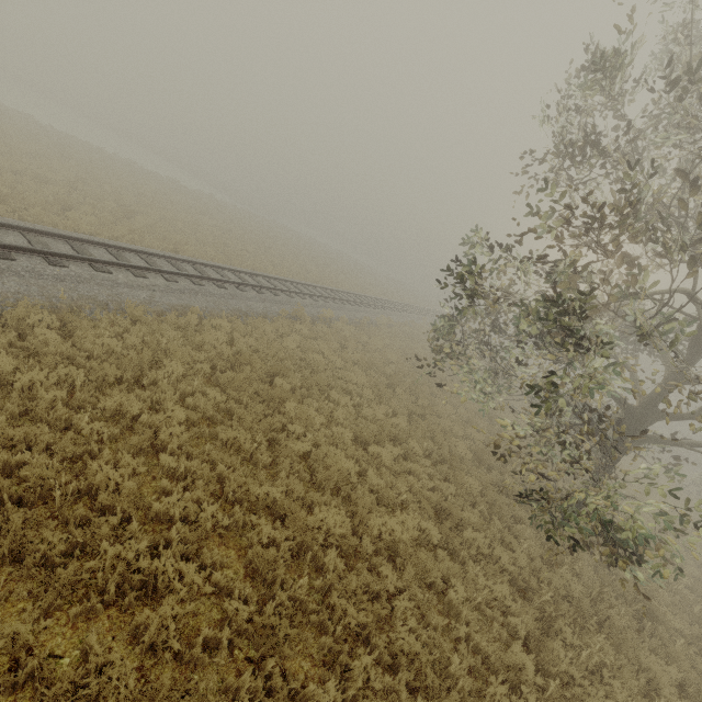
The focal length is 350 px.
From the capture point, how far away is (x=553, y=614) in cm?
690

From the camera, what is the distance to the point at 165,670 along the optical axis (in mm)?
3982

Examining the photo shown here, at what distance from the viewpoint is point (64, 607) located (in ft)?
13.3

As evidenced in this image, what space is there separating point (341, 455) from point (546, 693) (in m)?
5.22

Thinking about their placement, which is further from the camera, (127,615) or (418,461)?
(418,461)

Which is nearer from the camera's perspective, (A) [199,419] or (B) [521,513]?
(A) [199,419]

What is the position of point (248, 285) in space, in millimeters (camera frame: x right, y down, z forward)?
(-4565, -2905, 15625)

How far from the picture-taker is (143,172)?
109 ft

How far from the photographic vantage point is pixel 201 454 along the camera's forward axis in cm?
698

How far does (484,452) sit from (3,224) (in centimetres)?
1595

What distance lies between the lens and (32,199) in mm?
12828

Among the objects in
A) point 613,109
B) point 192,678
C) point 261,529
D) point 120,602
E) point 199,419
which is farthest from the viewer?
point 613,109

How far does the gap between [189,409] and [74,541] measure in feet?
9.59

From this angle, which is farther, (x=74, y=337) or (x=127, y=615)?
(x=74, y=337)

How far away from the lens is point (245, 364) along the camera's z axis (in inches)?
400

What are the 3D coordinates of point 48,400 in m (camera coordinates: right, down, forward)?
(-5.07, 0.84, 5.89)

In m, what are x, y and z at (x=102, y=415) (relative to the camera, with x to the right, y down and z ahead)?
(-4.67, 1.21, 6.60)

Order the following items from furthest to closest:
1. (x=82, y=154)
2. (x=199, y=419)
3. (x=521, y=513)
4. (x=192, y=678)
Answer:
(x=82, y=154), (x=521, y=513), (x=199, y=419), (x=192, y=678)

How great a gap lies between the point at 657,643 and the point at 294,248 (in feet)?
113

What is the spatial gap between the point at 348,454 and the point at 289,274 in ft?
58.1

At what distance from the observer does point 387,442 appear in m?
10.3

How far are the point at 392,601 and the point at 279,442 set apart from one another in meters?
3.85
